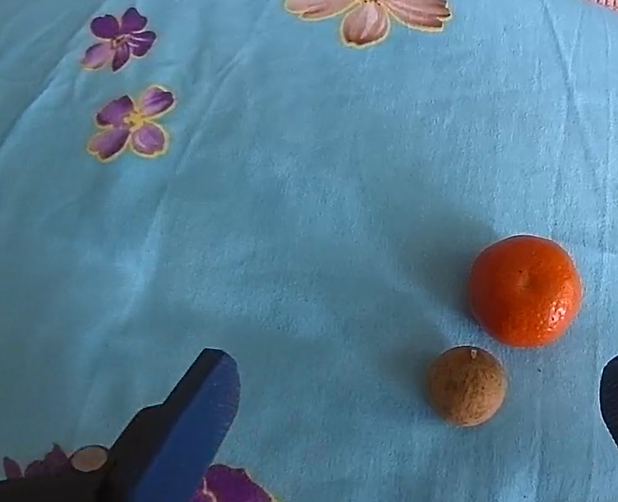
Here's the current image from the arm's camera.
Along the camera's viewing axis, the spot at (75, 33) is twenty-four centimetres out.
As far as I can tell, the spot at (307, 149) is twenty centimetres from the camera.
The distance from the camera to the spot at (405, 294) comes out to eighteen centimetres.
